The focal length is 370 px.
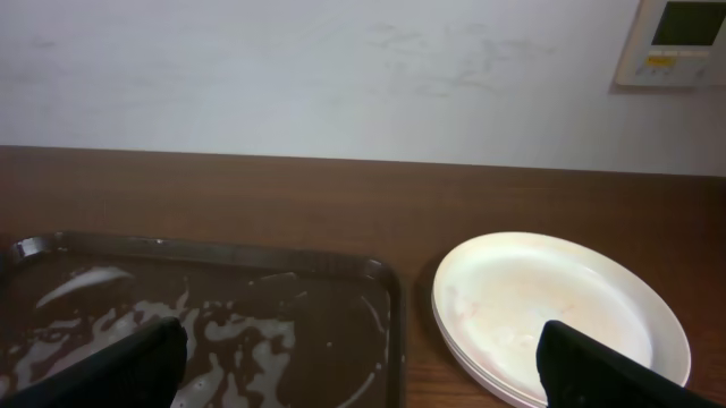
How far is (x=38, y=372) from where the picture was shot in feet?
0.88

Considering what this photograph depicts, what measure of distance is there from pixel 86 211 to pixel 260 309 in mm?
313

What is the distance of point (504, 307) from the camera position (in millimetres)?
329

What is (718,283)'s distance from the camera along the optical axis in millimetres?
372

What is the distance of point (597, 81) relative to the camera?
0.55m

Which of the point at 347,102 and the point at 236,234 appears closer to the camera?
the point at 236,234

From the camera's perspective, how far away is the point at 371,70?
22.37 inches

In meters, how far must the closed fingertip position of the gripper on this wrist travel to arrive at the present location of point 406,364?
0.20

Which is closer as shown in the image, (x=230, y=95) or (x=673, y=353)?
(x=673, y=353)

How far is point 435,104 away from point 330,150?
0.19 m

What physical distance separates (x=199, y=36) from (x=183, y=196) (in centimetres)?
24.6

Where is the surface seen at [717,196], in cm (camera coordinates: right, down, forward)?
(53.1, -0.9, 54.1)

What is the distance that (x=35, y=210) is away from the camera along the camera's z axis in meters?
0.47

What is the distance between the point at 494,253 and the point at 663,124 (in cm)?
43.5

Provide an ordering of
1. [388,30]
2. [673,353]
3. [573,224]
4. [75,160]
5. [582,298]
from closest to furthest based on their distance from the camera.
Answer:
[673,353], [582,298], [573,224], [388,30], [75,160]

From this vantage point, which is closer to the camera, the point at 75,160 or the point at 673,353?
the point at 673,353

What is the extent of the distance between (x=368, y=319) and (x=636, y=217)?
40.6 cm

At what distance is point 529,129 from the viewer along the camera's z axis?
1.961ft

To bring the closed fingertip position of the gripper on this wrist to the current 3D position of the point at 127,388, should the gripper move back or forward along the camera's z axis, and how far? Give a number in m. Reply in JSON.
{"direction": "back", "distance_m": 0.021}

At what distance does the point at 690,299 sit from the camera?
35.1 cm

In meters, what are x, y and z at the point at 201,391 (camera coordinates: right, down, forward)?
(-0.112, 0.134, 0.258)

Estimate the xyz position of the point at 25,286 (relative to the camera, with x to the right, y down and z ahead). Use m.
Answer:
(-0.316, 0.079, 0.344)

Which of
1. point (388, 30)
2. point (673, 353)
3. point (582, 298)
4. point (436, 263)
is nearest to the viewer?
point (673, 353)

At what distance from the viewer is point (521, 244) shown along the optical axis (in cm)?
37.5

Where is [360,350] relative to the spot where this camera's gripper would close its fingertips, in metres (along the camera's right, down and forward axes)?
(0.001, 0.083, 0.197)

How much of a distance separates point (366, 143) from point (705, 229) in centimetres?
47.5

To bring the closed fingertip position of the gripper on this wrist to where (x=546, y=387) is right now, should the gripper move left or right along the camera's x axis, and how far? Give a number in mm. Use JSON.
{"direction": "right", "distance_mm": 47}
